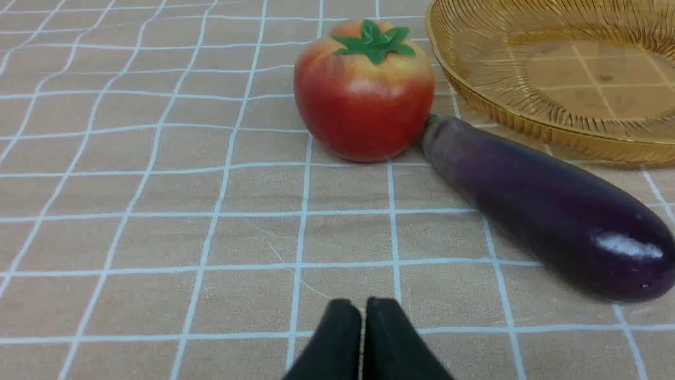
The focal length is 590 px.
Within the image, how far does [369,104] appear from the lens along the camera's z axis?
307 mm

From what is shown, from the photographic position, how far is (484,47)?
1.419 feet

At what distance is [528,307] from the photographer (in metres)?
0.26

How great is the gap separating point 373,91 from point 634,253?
5.68 inches

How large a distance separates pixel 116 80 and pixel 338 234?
0.758 feet

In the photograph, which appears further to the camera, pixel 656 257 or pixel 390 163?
pixel 390 163

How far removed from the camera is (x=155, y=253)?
11.95 inches

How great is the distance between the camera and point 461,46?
1.383ft

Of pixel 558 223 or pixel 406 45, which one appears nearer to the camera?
pixel 558 223

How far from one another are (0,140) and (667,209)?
15.70 inches

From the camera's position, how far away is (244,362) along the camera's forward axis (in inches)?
9.94

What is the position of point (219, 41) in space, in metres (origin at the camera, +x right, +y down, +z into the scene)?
(-0.094, -0.119, 0.474)

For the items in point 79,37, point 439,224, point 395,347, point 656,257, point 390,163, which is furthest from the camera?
point 79,37

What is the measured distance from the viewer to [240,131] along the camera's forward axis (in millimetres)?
379

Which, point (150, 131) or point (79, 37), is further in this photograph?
point (79, 37)

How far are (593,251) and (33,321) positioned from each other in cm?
25.1

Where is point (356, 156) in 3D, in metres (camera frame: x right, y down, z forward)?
(0.011, -0.019, 0.335)

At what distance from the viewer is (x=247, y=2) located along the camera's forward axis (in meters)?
0.53

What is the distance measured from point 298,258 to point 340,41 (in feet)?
0.39

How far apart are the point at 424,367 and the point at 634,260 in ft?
0.61

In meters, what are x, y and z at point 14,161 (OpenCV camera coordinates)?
(-0.198, -0.017, 0.367)

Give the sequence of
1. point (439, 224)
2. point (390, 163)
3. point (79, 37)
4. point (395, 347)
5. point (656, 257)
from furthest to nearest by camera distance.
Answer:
1. point (79, 37)
2. point (390, 163)
3. point (439, 224)
4. point (656, 257)
5. point (395, 347)

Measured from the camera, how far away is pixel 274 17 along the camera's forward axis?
505 millimetres
